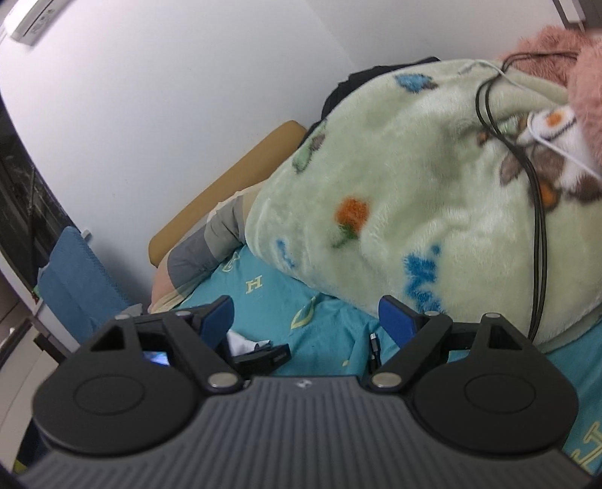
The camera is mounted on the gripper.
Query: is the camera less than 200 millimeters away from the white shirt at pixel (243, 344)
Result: nope
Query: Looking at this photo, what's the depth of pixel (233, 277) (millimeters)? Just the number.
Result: 642
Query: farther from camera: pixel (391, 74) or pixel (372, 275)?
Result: pixel (391, 74)
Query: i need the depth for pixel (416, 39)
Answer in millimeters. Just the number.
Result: 588
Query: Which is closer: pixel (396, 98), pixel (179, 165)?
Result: pixel (396, 98)
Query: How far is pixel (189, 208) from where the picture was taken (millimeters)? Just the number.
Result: 1045
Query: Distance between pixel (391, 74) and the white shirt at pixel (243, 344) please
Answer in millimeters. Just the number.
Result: 405
